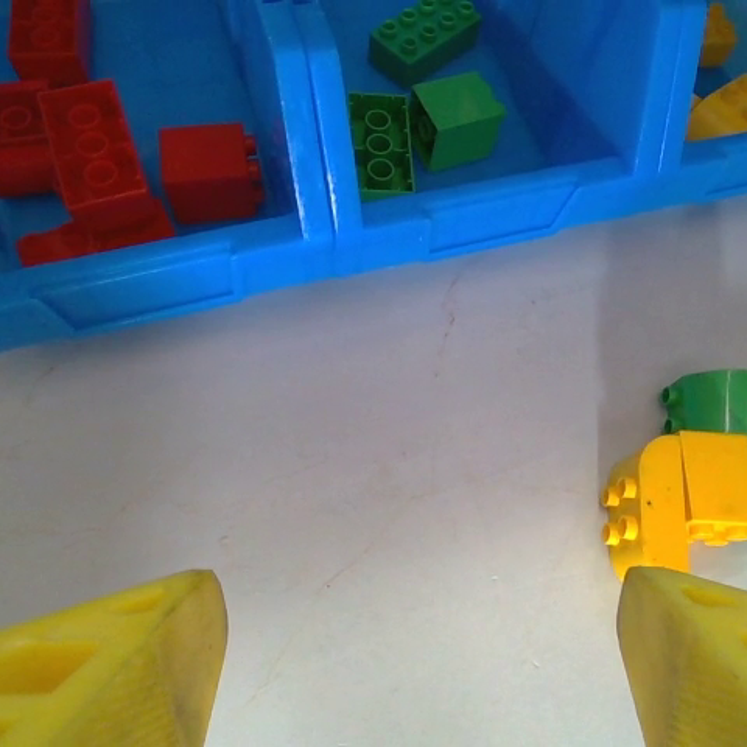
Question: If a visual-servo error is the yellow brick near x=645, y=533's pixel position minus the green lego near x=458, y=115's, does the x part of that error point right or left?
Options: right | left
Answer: right

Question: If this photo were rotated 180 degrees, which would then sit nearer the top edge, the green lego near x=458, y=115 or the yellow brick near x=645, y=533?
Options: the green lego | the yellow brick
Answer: the yellow brick

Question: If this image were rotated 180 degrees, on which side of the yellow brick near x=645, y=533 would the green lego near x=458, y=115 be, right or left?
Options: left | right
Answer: right

